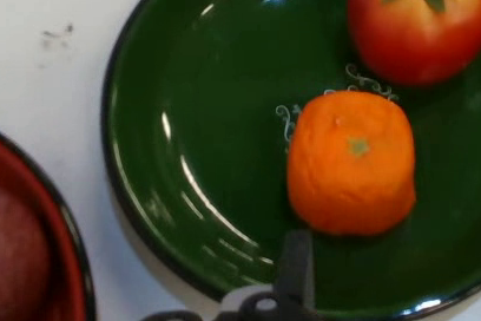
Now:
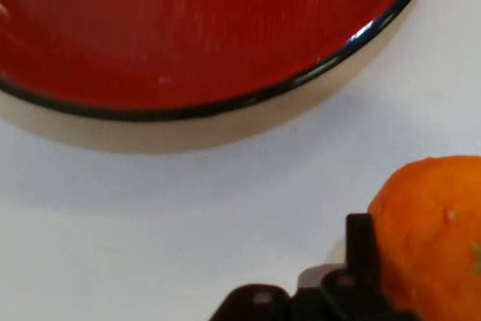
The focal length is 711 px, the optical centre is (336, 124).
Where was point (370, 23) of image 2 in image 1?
out of view
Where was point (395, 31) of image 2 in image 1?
out of view
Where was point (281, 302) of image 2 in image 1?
on the gripper
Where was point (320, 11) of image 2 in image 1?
out of view
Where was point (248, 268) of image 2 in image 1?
out of view
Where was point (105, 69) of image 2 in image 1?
out of view
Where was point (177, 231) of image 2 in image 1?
out of view
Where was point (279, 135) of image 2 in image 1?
out of view
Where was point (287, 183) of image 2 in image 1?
out of view
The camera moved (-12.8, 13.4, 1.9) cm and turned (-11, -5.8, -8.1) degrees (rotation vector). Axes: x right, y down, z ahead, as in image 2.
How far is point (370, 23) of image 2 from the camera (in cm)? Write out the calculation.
In image 1: out of view, so can't triangulate
Depth by eye ≈ 26.8 cm
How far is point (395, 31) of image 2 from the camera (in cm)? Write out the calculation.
In image 1: out of view, so can't triangulate
Depth by eye ≈ 29.9 cm
